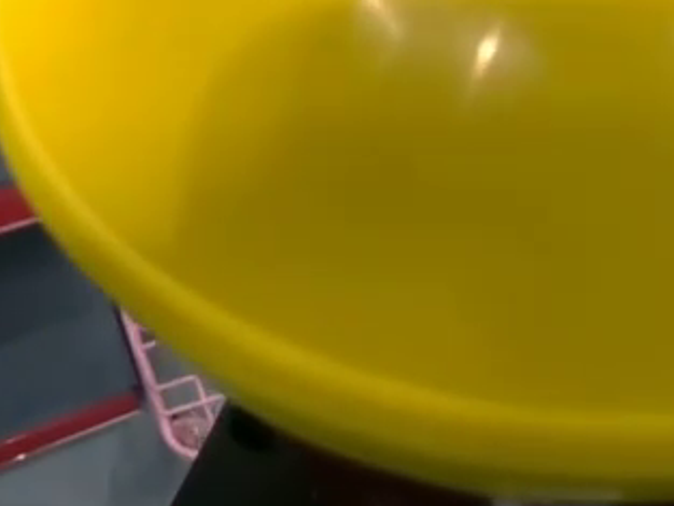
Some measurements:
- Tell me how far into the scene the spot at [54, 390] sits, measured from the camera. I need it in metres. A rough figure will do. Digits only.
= 0.96
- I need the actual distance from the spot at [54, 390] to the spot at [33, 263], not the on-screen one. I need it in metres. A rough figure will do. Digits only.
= 0.20
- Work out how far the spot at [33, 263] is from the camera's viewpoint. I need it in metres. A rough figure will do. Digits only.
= 1.05
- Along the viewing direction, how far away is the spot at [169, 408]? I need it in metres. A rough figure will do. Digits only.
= 0.96
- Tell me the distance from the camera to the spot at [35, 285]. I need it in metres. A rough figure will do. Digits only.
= 1.03
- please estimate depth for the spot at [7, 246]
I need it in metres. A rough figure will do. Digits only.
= 1.06
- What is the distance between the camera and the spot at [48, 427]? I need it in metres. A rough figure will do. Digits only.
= 0.94
